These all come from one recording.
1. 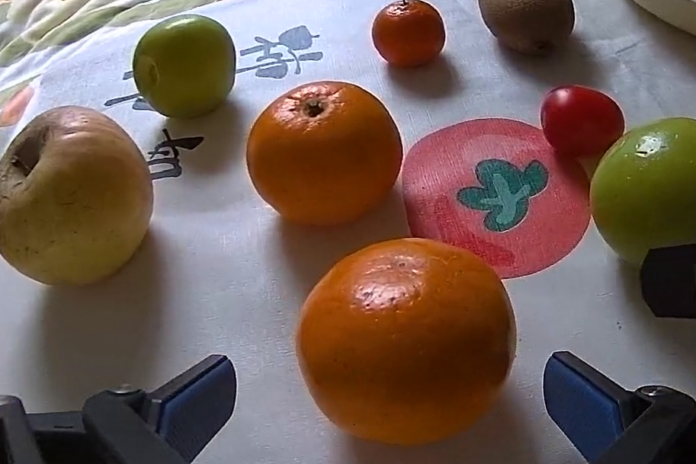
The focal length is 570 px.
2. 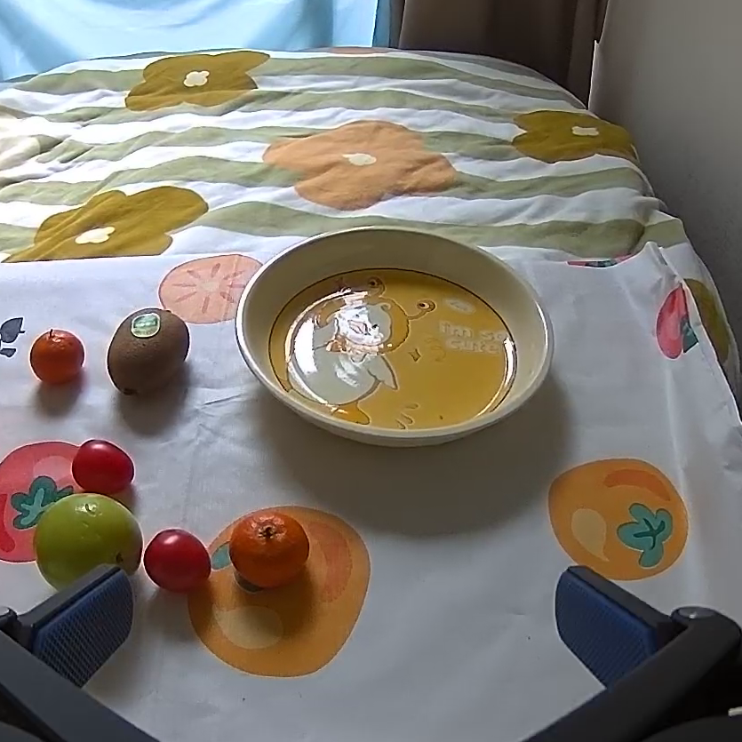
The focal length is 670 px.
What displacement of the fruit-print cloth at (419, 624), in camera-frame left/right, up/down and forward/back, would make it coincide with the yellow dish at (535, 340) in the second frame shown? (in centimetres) right by 8.7; up by 15.2; forward by 9.9
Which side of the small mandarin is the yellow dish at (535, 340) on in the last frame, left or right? right
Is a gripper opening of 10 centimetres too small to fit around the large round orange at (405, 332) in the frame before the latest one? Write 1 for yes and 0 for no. 0
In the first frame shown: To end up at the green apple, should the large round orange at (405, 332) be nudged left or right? right
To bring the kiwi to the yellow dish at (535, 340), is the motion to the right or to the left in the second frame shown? right
